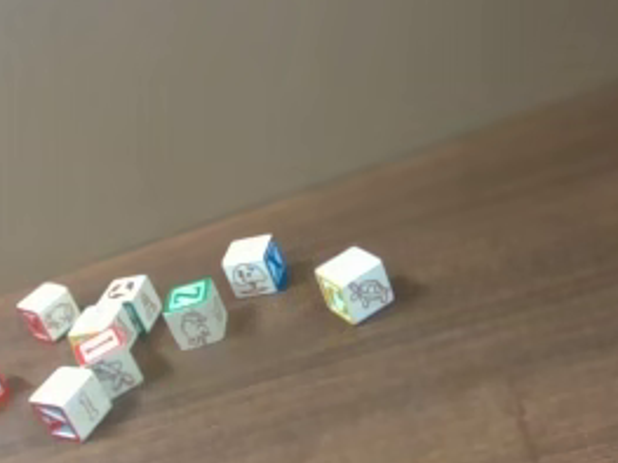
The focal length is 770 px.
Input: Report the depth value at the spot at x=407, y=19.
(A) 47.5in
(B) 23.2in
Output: B
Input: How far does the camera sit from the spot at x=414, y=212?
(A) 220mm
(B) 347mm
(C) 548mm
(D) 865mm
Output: C
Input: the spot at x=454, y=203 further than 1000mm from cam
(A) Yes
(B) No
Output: B
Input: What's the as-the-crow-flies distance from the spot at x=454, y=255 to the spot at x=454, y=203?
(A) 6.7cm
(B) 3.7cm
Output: A
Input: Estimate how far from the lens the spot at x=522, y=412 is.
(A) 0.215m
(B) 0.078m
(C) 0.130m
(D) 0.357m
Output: D
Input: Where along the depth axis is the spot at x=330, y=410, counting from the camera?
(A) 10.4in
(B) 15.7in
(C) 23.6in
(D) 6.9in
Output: B
